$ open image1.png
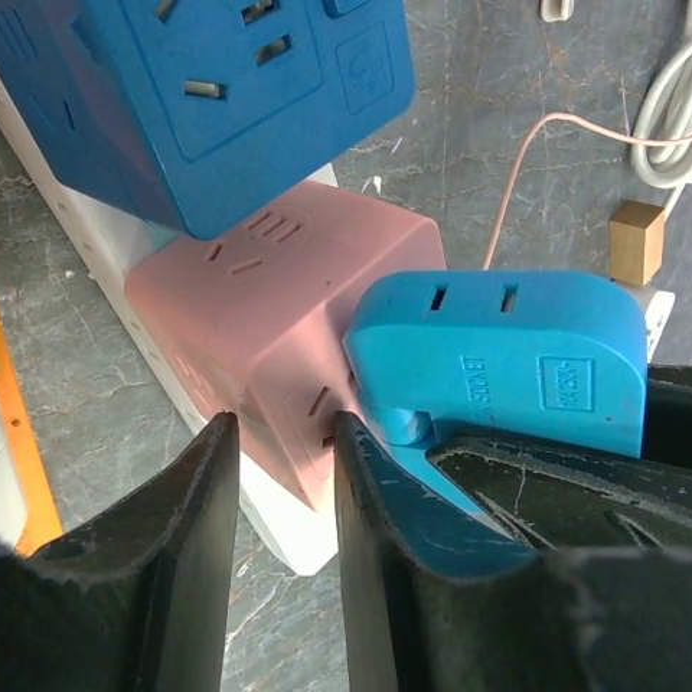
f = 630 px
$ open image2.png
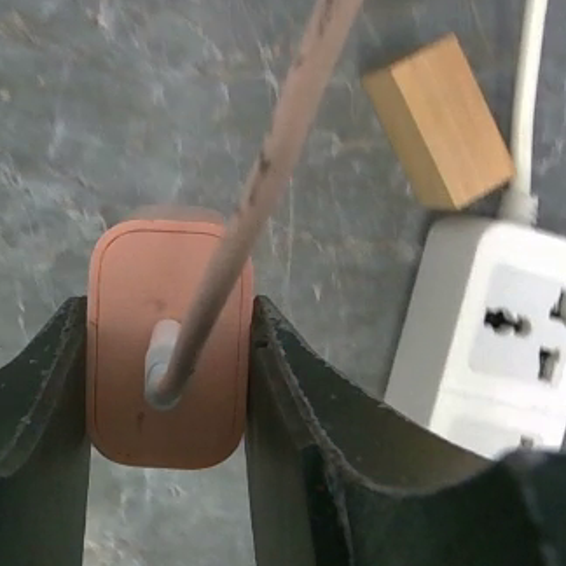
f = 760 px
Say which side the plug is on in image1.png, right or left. right
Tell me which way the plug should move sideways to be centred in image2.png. right
